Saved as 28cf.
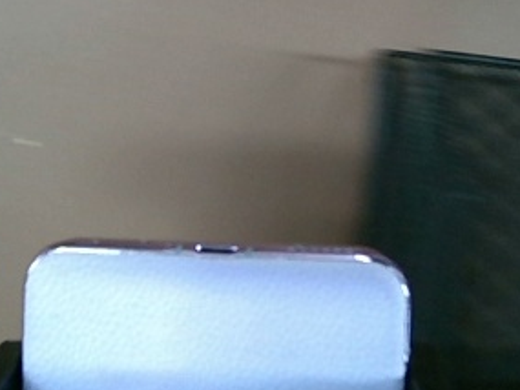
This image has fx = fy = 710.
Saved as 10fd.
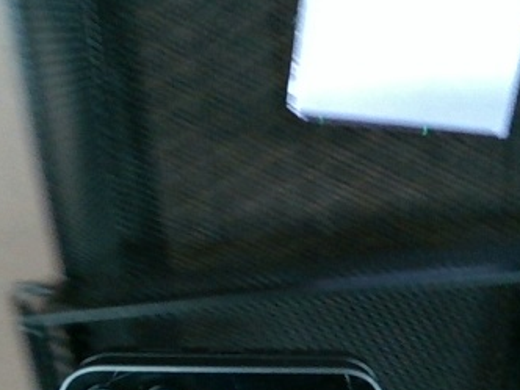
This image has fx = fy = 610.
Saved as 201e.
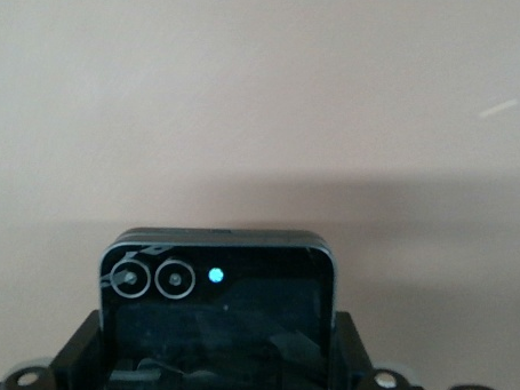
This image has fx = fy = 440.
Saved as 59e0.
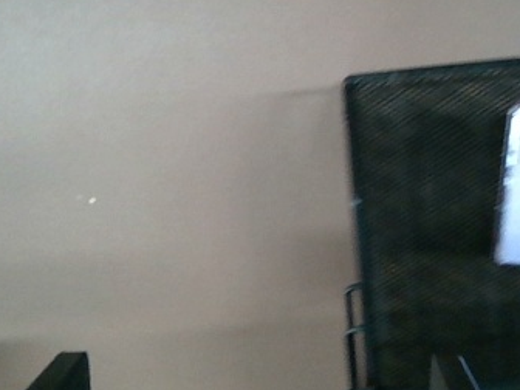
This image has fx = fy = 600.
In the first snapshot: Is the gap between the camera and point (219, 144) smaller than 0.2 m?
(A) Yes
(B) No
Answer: B
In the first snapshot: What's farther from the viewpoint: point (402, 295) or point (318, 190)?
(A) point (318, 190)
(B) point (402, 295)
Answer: A
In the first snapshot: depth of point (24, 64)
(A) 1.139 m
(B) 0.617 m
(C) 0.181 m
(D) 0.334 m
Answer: D
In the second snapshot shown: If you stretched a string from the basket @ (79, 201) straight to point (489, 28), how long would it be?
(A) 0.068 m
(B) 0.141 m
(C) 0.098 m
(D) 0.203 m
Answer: B
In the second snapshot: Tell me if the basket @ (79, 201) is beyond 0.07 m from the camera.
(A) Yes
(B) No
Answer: A
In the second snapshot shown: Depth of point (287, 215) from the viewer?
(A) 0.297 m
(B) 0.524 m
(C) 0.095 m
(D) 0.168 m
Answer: A
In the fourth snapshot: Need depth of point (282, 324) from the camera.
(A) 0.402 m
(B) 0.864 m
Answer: A
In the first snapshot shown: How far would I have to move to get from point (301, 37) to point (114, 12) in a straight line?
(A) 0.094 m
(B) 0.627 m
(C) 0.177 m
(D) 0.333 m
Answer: A
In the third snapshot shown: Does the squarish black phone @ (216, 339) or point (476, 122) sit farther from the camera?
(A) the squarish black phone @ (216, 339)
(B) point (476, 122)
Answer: B
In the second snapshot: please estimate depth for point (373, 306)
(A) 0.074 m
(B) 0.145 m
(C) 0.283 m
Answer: C
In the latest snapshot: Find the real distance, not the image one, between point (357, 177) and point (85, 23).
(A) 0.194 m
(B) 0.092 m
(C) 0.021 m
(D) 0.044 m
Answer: A
